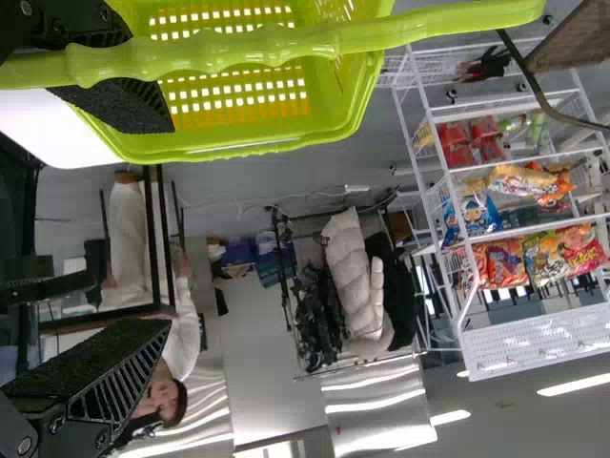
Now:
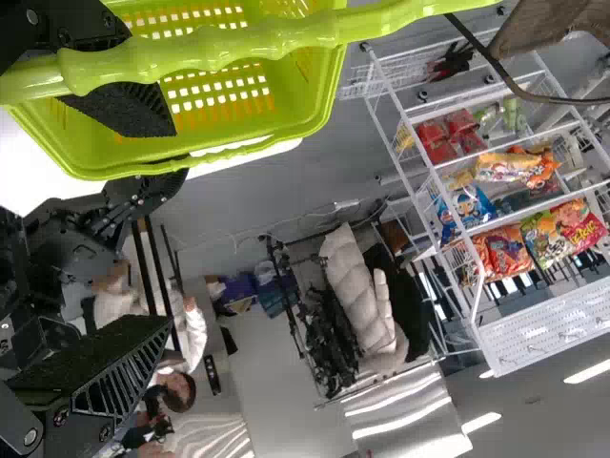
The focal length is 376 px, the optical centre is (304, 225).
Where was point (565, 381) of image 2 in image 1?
[538, 392]
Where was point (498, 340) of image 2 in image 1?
[479, 346]
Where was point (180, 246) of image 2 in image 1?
[186, 205]
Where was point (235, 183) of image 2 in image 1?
hidden
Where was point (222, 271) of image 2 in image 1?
[224, 233]
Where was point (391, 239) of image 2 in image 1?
[395, 229]
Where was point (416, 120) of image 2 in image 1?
[440, 120]
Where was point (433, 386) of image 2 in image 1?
[410, 376]
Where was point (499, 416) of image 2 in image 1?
[469, 414]
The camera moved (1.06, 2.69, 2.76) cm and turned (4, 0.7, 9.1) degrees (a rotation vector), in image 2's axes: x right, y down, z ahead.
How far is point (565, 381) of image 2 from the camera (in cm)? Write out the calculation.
Same point in image 1: (538, 392)
Lens distortion: small
Corrected for the turn = (538, 392) rotated by (-4, -0.7, -9.1) degrees = (565, 383)
Parallax in y = 383 - 381 = 2 px, too small to triangulate
Depth: about 522.7 cm
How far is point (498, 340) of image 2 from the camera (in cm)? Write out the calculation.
Same point in image 1: (479, 346)
Lens distortion: small
Corrected for the turn = (479, 346) rotated by (-4, -0.7, -9.1) degrees = (497, 345)
Parallax in y = 345 - 340 = 5 px, too small to triangulate
Depth: about 147.1 cm
